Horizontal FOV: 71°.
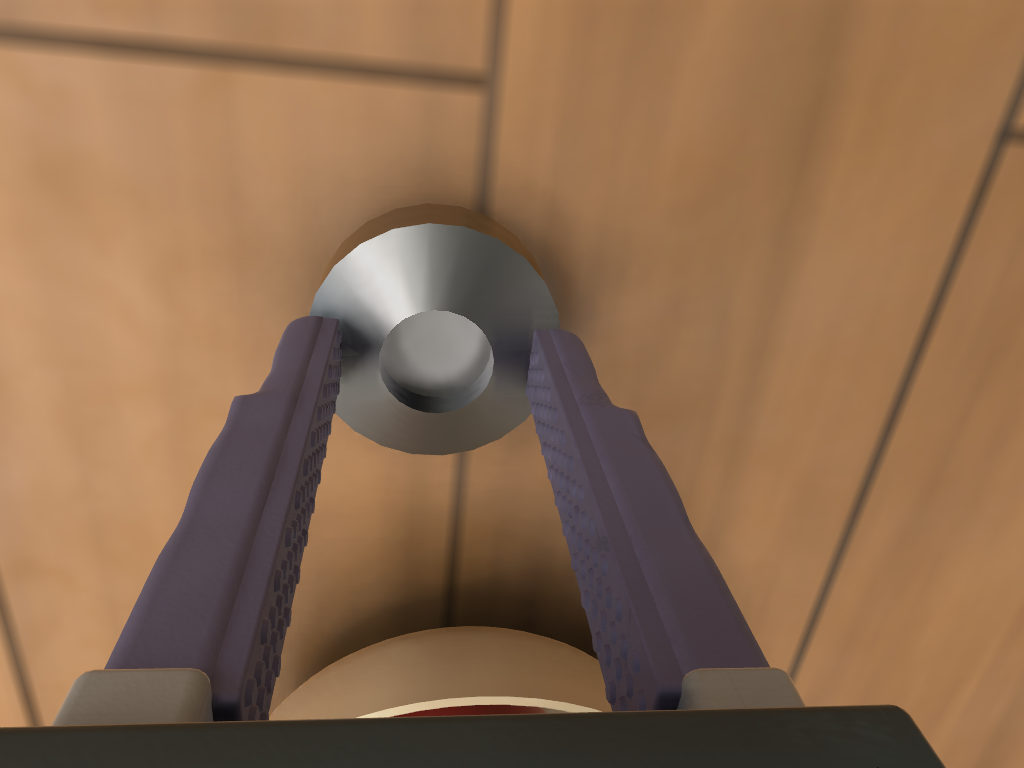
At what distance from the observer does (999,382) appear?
21.6 centimetres

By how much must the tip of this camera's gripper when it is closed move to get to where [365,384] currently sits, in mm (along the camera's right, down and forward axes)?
(-16, 7, -1)

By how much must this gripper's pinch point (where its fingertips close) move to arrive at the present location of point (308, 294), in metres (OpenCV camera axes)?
(-0.033, -0.016, 0.012)

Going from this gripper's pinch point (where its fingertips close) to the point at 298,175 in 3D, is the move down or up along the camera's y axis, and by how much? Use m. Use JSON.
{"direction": "up", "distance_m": 0.042}

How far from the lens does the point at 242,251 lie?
0.173 meters

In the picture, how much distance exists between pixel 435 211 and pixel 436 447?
58 mm

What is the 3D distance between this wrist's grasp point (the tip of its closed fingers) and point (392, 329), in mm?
12

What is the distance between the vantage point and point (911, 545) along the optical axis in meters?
0.243

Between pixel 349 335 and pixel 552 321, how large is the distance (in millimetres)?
47

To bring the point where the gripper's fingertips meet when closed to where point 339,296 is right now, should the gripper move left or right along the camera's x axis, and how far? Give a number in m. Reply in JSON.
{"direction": "left", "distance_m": 0.021}

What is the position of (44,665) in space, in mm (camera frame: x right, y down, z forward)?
(-146, 88, 225)

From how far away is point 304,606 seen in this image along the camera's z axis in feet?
0.740

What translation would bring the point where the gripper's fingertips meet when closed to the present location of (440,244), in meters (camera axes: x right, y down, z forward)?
(0.002, -0.024, -0.010)

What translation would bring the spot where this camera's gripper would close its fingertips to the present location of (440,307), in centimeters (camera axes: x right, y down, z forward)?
(0.2, -1.0, -0.9)

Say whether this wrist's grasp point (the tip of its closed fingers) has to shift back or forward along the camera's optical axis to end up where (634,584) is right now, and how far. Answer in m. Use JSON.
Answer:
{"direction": "back", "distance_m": 0.074}

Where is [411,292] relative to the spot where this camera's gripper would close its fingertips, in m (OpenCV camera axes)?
(-0.004, -0.013, -0.010)

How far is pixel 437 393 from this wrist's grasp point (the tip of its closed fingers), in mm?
13

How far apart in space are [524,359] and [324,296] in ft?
0.156

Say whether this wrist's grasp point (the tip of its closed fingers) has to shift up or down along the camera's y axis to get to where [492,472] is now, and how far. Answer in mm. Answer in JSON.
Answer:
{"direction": "down", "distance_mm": 32}

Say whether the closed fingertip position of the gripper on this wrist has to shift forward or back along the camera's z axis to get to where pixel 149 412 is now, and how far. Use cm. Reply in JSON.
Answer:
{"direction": "forward", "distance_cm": 2.2}
